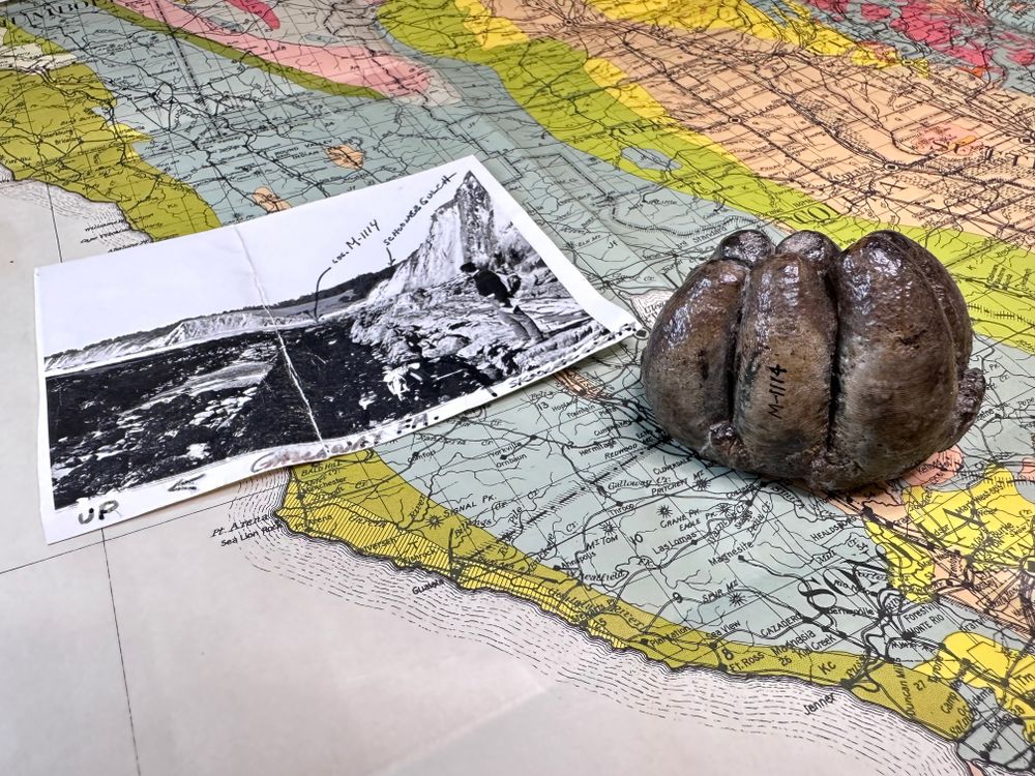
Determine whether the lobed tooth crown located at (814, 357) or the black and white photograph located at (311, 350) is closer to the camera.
the lobed tooth crown
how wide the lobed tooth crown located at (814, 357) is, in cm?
roughly 5.6 cm
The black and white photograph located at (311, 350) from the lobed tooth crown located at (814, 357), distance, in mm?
101 mm or so.
